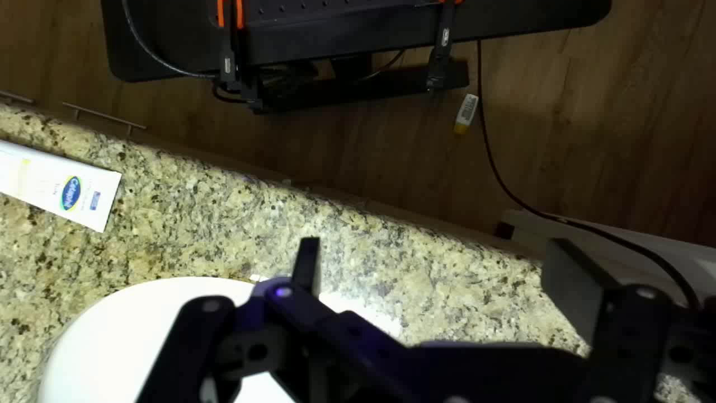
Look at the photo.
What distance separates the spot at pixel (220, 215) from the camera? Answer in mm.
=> 393 mm
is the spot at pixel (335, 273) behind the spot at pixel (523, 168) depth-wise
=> no
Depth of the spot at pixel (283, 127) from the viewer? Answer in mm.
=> 1206 mm
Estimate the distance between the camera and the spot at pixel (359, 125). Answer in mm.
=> 1173 mm
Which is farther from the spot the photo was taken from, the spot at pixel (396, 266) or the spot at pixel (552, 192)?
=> the spot at pixel (552, 192)
